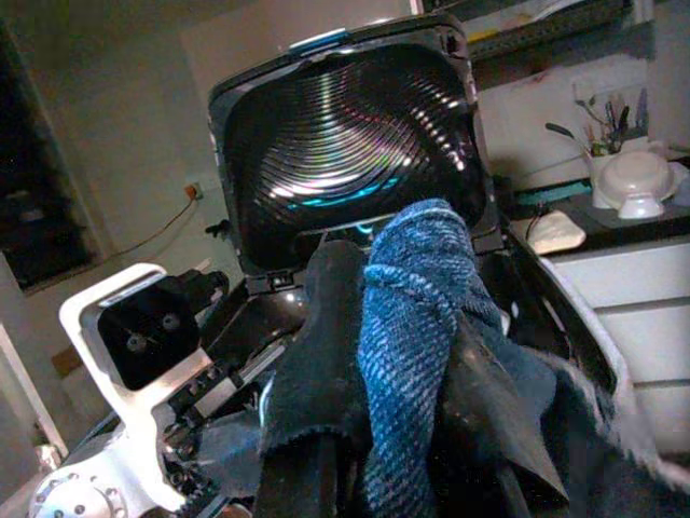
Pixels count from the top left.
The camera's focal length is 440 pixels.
(1) Which is the closer of the two, the jeans located at [415, 312] or the spot at [445, 80]?
(A) the jeans located at [415, 312] (B) the spot at [445, 80]
Solution: (A)
(2) Which is the closer of the two, the spot at [266, 109] or the spot at [469, 278]?
(A) the spot at [266, 109] (B) the spot at [469, 278]
Solution: (B)
(3) Which is the closer of the two, the spot at [191, 370] or the spot at [404, 354]?
(A) the spot at [404, 354] (B) the spot at [191, 370]
Solution: (A)
(4) Which is the closer of the two, the spot at [464, 69] or the spot at [2, 345]?
(A) the spot at [464, 69] (B) the spot at [2, 345]
Solution: (B)
(5) Estimate the real-world distance between the spot at [445, 80] and the spot at [2, 345].
(A) 69.9 centimetres (B) 118.8 centimetres
Solution: (A)
